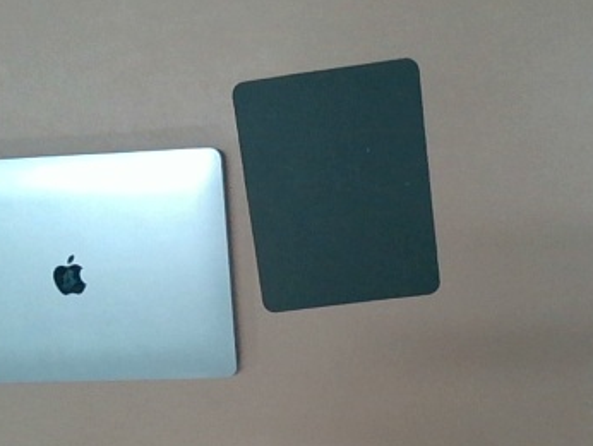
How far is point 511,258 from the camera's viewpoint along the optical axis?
60.0 centimetres

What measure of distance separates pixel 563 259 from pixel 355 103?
0.768 feet

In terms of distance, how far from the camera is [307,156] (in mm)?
603

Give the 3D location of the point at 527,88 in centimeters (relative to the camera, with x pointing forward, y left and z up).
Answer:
(58.6, -20.0, 11.5)

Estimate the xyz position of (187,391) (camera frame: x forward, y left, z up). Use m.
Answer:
(0.634, 0.106, -0.164)

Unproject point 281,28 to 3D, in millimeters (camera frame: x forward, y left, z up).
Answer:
(596, 12, 166)

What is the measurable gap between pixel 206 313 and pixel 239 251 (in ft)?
0.213

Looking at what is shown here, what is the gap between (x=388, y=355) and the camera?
0.616m

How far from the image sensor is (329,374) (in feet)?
2.041

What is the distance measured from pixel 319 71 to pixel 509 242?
0.228 metres

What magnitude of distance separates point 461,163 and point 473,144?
0.019 meters

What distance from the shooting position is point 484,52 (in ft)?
1.921

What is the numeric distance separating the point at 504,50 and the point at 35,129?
0.422 metres

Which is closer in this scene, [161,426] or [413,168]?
[413,168]

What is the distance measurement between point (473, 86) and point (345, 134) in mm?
118

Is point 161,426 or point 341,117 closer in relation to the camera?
point 341,117

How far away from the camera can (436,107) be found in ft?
1.943

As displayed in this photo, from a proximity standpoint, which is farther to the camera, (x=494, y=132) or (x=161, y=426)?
(x=161, y=426)

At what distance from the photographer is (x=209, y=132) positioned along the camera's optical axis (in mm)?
609

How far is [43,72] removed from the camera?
0.615m

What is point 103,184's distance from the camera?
612 mm
